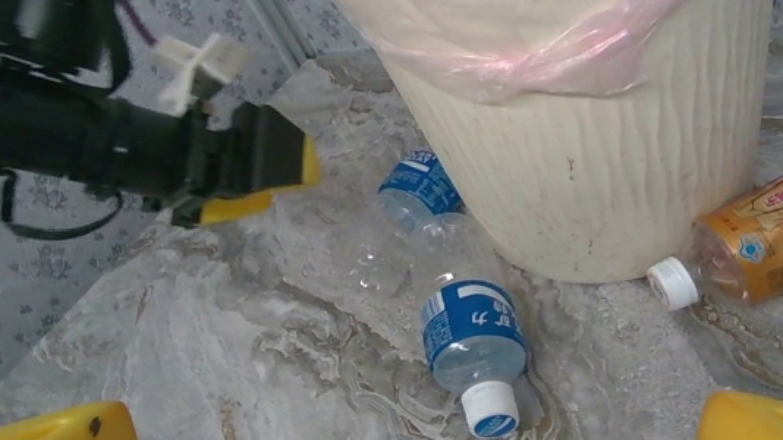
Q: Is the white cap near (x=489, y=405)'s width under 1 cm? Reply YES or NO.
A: NO
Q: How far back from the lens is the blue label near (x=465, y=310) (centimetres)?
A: 35.6 cm
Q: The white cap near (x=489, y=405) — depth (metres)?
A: 0.326 m
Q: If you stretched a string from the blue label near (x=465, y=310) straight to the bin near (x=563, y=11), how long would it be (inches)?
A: 7.4 in
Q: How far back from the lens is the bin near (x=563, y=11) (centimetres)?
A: 24.1 cm
